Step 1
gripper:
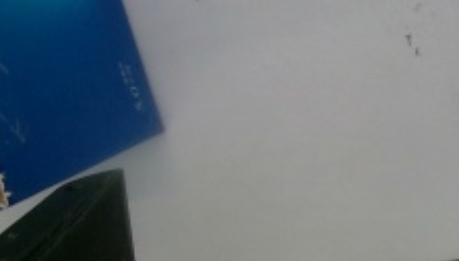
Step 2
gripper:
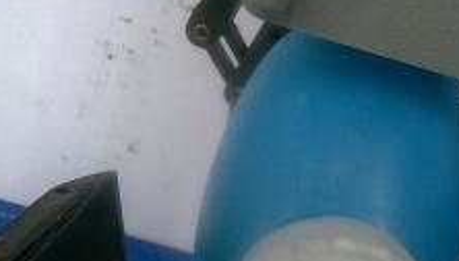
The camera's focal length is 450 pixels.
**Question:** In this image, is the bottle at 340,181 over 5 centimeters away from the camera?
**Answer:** Yes.

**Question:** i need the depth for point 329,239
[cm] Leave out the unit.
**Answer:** 7.6

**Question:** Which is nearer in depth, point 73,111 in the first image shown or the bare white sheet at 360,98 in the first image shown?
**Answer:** point 73,111 in the first image shown

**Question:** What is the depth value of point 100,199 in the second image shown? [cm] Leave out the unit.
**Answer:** 9.0

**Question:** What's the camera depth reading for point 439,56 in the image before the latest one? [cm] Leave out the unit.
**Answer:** 28.7

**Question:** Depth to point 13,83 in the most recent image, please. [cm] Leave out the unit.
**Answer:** 39.0

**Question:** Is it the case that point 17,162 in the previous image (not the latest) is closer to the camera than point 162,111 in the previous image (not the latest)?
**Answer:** Yes.

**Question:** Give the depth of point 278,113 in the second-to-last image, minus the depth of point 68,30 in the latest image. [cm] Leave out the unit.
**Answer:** -6.1

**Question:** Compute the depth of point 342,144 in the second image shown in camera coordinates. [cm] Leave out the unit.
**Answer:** 9.3

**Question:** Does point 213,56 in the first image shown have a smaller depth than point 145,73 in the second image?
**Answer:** Yes.

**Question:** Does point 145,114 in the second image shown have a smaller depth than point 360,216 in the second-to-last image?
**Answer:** No.

